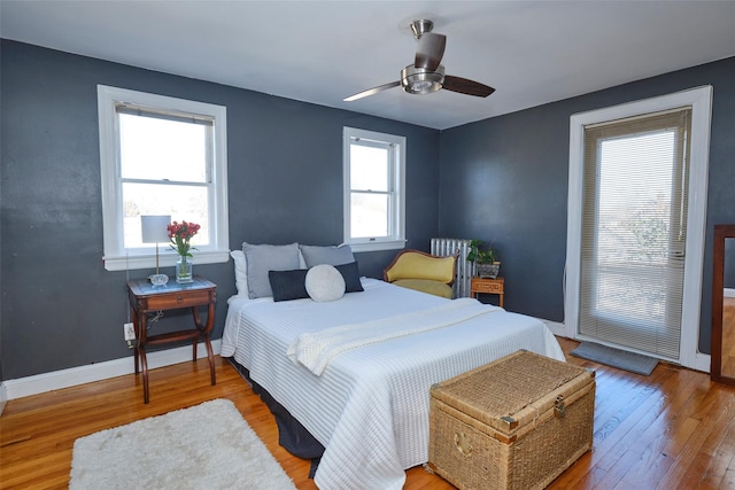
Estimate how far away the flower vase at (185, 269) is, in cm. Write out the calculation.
Endpoints: (183, 256), (184, 283)
True size ≈ 22.2 cm
Size in the image = √((184 - 183)² + (283 - 256)²) = 27 px
Focal length ≈ 370 px
Distance from the camera = focal length × true size / size in the image = 370 × 22.2 / 27 = 304.2 cm
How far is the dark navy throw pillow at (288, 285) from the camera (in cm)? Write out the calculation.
Endpoints: (269, 282), (305, 282)
True size ≈ 31.1 cm
Size in the image = 305 - 269 = 36 px
Distance from the camera = focal length × true size / size in the image = 370 × 31.1 / 36 = 319.6 cm
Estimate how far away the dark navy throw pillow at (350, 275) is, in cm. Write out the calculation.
Endpoints: (345, 263), (352, 292)
True size ≈ 28.4 cm
Size in the image = √((352 - 345)² + (292 - 263)²) = 30 px
Distance from the camera = focal length × true size / size in the image = 370 × 28.4 / 30 = 350.3 cm
